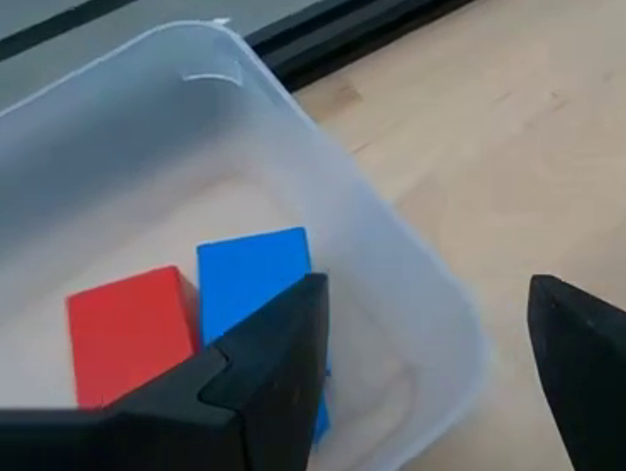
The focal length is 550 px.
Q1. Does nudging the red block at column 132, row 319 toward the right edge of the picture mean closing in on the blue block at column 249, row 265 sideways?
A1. yes

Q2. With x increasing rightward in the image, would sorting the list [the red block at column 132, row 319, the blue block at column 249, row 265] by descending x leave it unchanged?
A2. no

